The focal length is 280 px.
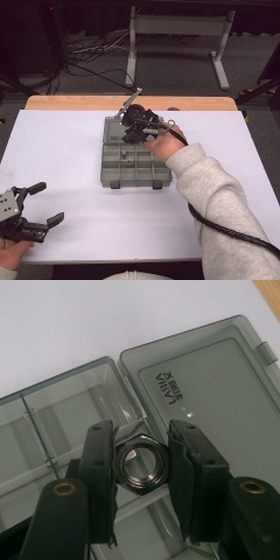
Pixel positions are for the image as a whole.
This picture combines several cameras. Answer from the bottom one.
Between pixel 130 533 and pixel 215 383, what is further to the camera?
pixel 215 383

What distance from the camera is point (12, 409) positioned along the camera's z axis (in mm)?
204

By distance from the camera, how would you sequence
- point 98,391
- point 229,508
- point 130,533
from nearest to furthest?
point 229,508
point 130,533
point 98,391

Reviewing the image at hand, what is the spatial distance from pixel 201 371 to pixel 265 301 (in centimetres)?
11.8

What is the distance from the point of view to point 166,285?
0.265 metres

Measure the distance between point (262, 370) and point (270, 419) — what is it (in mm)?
44

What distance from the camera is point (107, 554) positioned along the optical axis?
0.635ft

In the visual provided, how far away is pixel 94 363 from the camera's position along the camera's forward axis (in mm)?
185

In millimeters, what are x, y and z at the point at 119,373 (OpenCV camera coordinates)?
(-14, -32, 191)

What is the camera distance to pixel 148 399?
0.208 meters

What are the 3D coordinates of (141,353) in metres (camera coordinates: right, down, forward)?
(0.001, -0.050, 0.212)

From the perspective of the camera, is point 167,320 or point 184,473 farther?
point 167,320

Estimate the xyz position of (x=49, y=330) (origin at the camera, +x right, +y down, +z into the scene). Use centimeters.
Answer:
(-7.5, -7.4, 22.7)

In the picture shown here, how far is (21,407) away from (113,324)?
0.106 meters

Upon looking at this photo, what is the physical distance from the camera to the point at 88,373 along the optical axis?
7.24 inches

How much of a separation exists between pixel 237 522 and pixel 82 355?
19.4 centimetres

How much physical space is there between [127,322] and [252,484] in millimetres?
203

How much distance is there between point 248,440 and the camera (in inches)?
9.20

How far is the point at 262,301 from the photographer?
11.18 inches

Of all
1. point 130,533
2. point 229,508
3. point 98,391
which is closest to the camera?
point 229,508

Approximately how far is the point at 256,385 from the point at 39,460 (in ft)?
0.621

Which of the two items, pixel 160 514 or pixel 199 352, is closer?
pixel 160 514

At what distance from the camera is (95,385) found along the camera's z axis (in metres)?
0.222
